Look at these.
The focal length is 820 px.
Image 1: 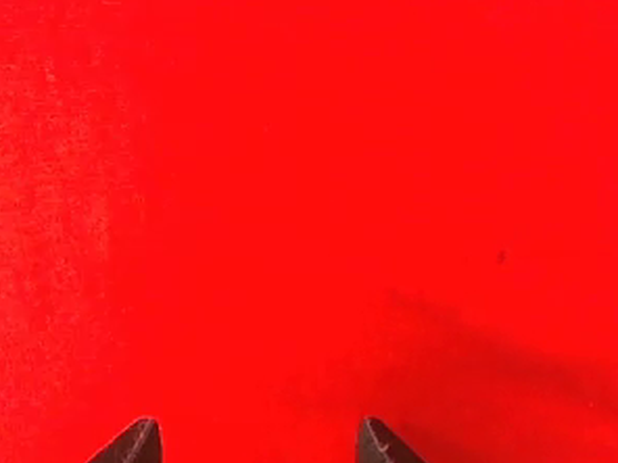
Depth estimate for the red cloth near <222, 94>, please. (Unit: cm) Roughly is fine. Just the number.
17
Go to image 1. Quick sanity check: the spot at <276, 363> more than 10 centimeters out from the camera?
yes
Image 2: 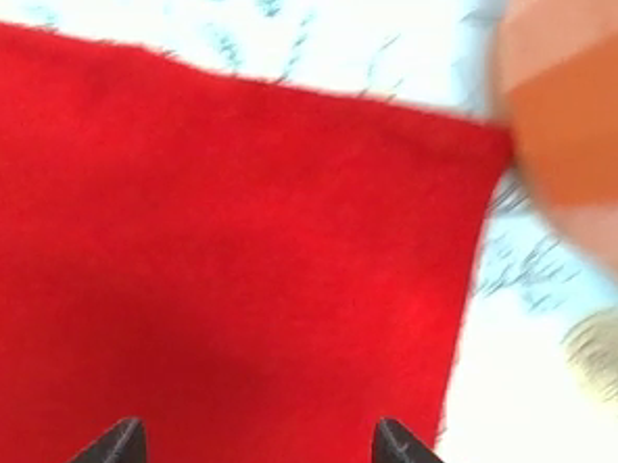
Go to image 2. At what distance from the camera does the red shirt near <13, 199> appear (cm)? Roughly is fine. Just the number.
20
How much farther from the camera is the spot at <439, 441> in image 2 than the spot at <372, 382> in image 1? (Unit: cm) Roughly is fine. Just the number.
5
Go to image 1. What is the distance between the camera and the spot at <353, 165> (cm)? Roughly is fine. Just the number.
16
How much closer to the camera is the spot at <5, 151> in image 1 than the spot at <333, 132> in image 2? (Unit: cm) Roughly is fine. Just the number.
4
